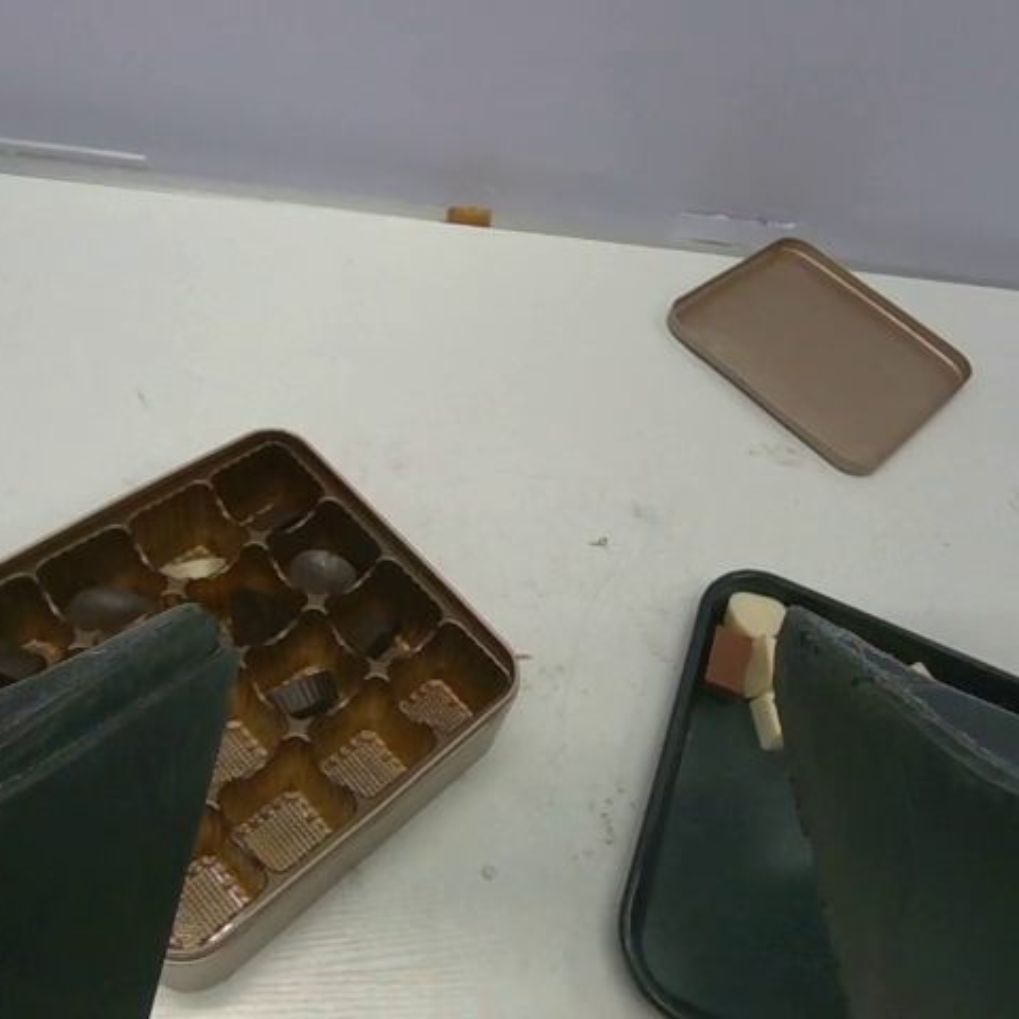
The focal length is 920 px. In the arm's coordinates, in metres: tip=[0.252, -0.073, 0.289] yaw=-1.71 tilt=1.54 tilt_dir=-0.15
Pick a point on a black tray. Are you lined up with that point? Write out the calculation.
Black tray: at (724, 939)
Where the gripper would land, going straight down: (344, 980)
Offset right in the picture ≈ 0.167 m
Offset up in the picture ≈ 0.025 m
Picture right, in the arm's axes = (cos(yaw), sin(yaw)) = (cos(-1.71), sin(-1.71)) = (-0.139, -0.990)
Picture up, in the arm's axes = (-sin(yaw), cos(yaw)) = (0.990, -0.139)
Move = offset right * picture right + offset up * picture up = 0.167 * (-0.139, -0.990) + 0.025 * (0.990, -0.139) = (0.002, -0.169) m
Goal = tip + move = (0.252, -0.073) + (0.002, -0.169) = (0.254, -0.242) m
Length of the move = sqrt(0.002^2 + (-0.169)^2) = 0.169 m
Lined up (within 0.02 m)? 0.169 >= 0.02, so no
